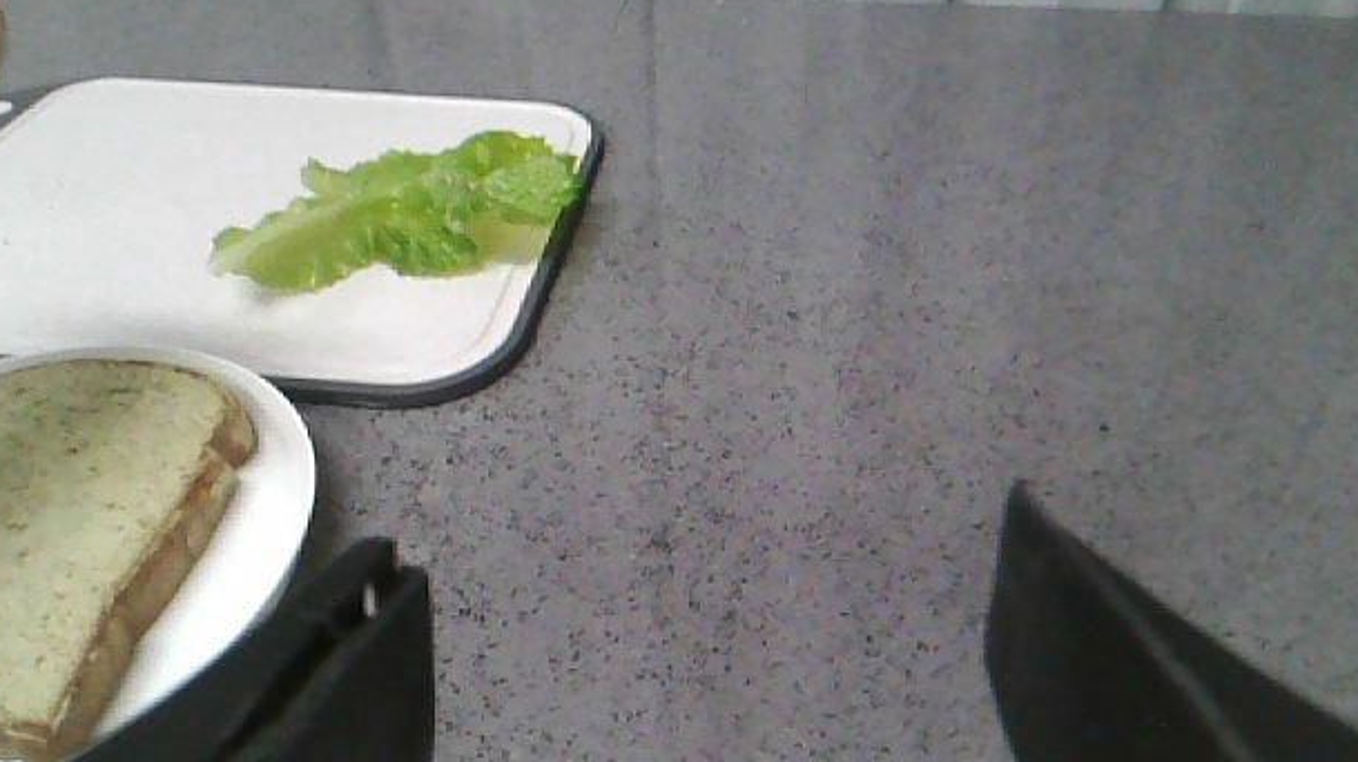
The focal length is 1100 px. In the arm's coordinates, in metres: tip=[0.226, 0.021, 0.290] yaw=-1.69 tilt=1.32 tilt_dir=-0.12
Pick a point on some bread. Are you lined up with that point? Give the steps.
Bread: at (105, 457)
Where the gripper would land, going straight down: below the picture
Gap right in the picture ≈ -0.193 m
Gap up in the picture ≈ 0.186 m
Picture right, in the arm's axes = (cos(yaw), sin(yaw)) = (cos(-1.69), sin(-1.69)) = (-0.119, -0.993)
Picture up, in the arm's axes = (-sin(yaw), cos(yaw)) = (0.993, -0.119)
Move = gap right × picture right + gap up × picture up = -0.193 × (-0.119, -0.993) + 0.186 × (0.993, -0.119) = (0.208, 0.170) m
Goal = tip + move = (0.226, 0.021) + (0.208, 0.170) = (0.434, 0.191) m
Length of the move = √(0.208² + 0.170²) = 0.269 m
Lined up (within 0.02 m)? 0.269 ≥ 0.02, so no
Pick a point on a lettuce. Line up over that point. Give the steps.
Lettuce: at (418, 212)
Where the gripper would land, going straight down: below the picture
Gap right in the picture ≈ -0.122 m
Gap up in the picture ≈ 0.335 m
Picture right, in the arm's axes = (cos(yaw), sin(yaw)) = (cos(-1.69), sin(-1.69)) = (-0.119, -0.993)
Picture up, in the arm's axes = (-sin(yaw), cos(yaw)) = (0.993, -0.119)
Move = gap right × picture right + gap up × picture up = -0.122 × (-0.119, -0.993) + 0.335 × (0.993, -0.119) = (0.347, 0.081) m
Goal = tip + move = (0.226, 0.021) + (0.347, 0.081) = (0.573, 0.102) m
Length of the move = √(0.347² + 0.081²) = 0.356 m
Lined up to begin with (within 0.02 m)? 0.356 ≥ 0.02, so no
